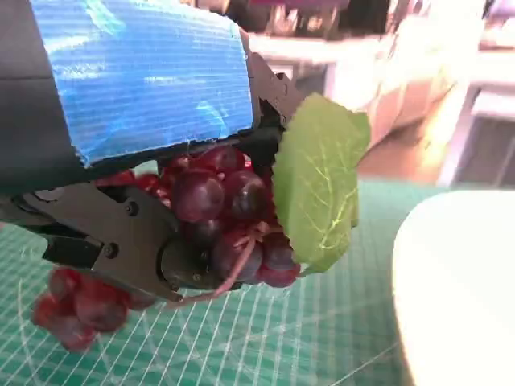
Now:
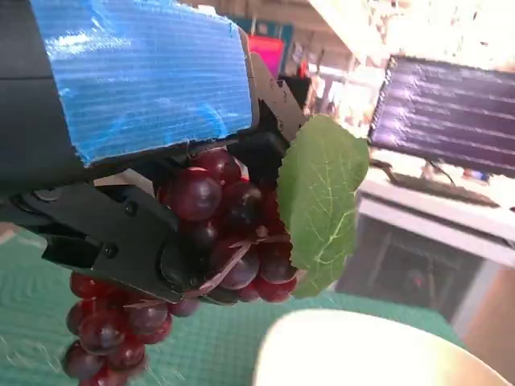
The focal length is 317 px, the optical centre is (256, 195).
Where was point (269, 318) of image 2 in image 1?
[390, 221]
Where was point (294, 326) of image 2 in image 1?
[437, 216]
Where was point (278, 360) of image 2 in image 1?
[421, 259]
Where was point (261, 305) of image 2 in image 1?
[376, 207]
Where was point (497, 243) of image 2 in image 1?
out of view
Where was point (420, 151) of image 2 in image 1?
out of view
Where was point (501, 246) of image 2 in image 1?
out of view
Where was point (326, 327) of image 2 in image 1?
[485, 217]
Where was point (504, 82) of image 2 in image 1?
out of view
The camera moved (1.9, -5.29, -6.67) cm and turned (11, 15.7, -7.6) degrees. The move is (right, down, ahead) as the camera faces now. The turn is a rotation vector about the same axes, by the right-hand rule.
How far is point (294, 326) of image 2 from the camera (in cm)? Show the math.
In image 1: (437, 216)
Lens distortion: small
Without the rotation = (437, 216) rotated by (-11, -15.7, 7.6) degrees = (332, 290)
Parallax in x = 332 - 294 = 38 px
Pixels from centre = 332 - 256 = 76 px
Depth = (focal length * move right - pixels from centre * move ahead) / parallax = (317 * 1.9 - 76 * (-6.67)) / 38 = (602.3 - (-506.92)) / 38 = 1109.22 / 38 = 29.2 cm
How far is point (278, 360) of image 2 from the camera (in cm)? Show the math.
In image 1: (421, 259)
Lens distortion: small
Without the rotation = (421, 259) rotated by (-11, -15.7, 7.6) degrees = (316, 332)
Parallax in x = 316 - 278 = 38 px
Pixels from centre = 316 - 256 = 60 px
Depth = (focal length * move right - pixels from centre * move ahead) / parallax = (317 * 1.9 - 60 * (-6.67)) / 38 = (602.3 - (-400.2)) / 38 = 1002.5 / 38 = 26.4 cm
